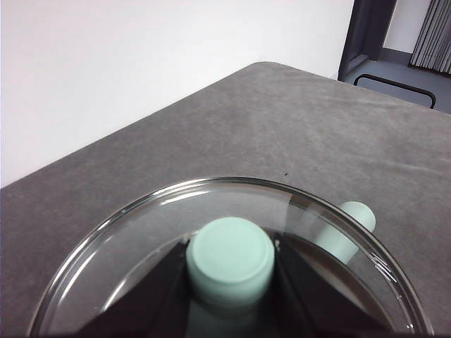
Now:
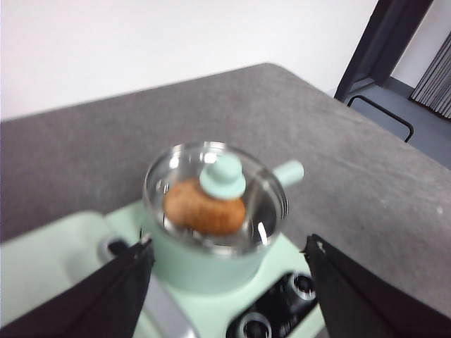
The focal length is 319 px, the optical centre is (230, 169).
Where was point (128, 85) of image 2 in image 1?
[86, 135]
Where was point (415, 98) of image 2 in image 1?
[415, 64]
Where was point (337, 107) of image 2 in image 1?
[359, 94]
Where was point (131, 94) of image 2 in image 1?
[93, 145]
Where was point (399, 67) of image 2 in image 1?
[390, 36]
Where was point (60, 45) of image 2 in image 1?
out of view
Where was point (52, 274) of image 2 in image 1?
out of view
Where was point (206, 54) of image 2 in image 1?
[180, 70]
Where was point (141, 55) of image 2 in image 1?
[93, 91]
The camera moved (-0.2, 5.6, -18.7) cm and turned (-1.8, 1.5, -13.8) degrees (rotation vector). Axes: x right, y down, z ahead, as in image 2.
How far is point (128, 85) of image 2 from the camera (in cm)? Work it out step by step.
Same point in image 1: (86, 135)
Lens distortion: small
With the camera's turn undone = (86, 135) rotated by (1.8, -1.5, 13.8) degrees = (89, 89)
Shift in x = 89 - 128 = -39 px
Pixels from centre = 89 - 230 = -141 px
Depth = (focal length * move right - pixels from centre * move ahead) / shift = (319 * (-0.2) - (-141) * (-18.7)) / (-39) = (-63.8 - 2636.7) / (-39) = -2700.5 / (-39) = 69.2 cm
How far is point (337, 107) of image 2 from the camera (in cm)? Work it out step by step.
Same point in image 1: (359, 94)
Lens distortion: small
With the camera's turn undone = (359, 94) rotated by (1.8, -1.5, 13.8) degrees = (365, 116)
Shift in x = 365 - 337 = 28 px
Pixels from centre = 365 - 230 = 135 px
Depth = (focal length * move right - pixels from centre * move ahead) / shift = (319 * (-0.2) - 135 * (-18.7)) / 28 = (-63.8 - (-2524.5)) / 28 = 2460.7 / 28 = 87.9 cm
